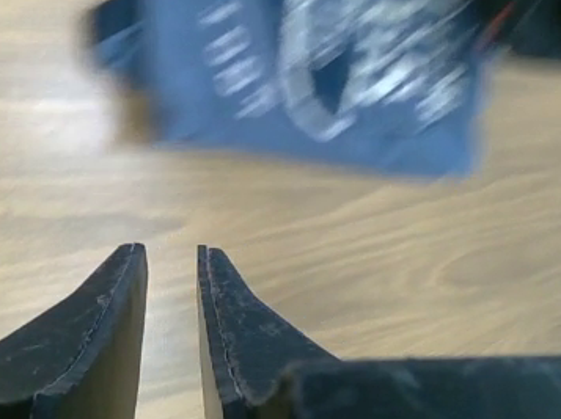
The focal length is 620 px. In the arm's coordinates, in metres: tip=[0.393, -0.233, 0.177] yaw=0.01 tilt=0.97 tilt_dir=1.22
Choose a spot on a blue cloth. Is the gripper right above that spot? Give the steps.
Blue cloth: at (300, 24)
Where the gripper would land: (29, 222)
Gap right in the image ≈ 0.134 m
Gap up in the image ≈ 0.102 m
Image right, in the arm's axes = (cos(yaw), sin(yaw)) = (cos(0.01), sin(0.01)) = (1.000, 0.010)
Image up, in the arm's axes = (-sin(yaw), cos(yaw)) = (-0.010, 1.000)
Move = gap right * image right + gap up * image up = 0.134 * (1.000, 0.010) + 0.102 * (-0.010, 1.000) = (0.133, 0.103) m
New position = tip + move = (0.393, -0.233) + (0.133, 0.103) = (0.526, -0.130) m
Length of the move = sqrt(0.133^2 + 0.103^2) = 0.168 m
Lined up (within 0.02 m)? 0.168 >= 0.02, so no
